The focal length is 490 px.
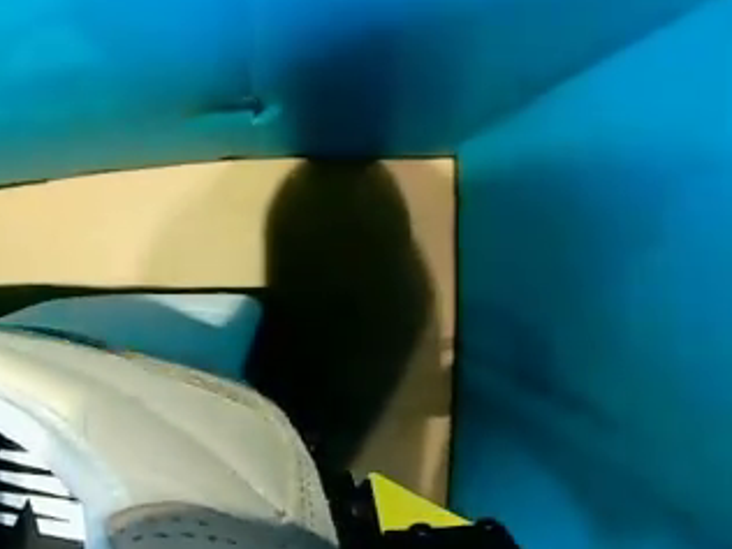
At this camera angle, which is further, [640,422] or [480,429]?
[480,429]

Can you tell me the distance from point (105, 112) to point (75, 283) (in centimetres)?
7.9

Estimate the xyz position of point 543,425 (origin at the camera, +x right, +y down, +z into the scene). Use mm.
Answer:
(45, 37, 114)

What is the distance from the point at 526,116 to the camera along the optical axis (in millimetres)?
114

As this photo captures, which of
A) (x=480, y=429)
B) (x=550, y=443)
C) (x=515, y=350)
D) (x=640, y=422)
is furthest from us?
(x=480, y=429)

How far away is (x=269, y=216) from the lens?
160 mm

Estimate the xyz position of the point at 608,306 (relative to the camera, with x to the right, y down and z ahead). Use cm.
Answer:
(4.8, 0.6, 8.8)

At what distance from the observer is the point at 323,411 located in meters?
0.165

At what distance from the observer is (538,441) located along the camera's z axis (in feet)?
0.379

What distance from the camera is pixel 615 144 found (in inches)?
3.22

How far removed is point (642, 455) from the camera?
7.5cm

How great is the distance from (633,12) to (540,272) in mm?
68

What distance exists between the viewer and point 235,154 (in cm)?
15.0

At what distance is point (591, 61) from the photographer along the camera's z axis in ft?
0.266

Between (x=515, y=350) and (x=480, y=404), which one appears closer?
(x=515, y=350)

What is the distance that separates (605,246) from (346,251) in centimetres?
9.4

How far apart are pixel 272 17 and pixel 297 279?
10.4cm

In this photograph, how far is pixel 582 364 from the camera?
97 millimetres

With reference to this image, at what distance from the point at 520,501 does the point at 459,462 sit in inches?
1.83

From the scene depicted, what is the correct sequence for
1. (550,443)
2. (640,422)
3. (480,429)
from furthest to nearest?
(480,429), (550,443), (640,422)

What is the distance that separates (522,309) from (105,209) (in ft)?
0.451

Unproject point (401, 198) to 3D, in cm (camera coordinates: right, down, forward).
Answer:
(1.3, -2.6, 16.8)
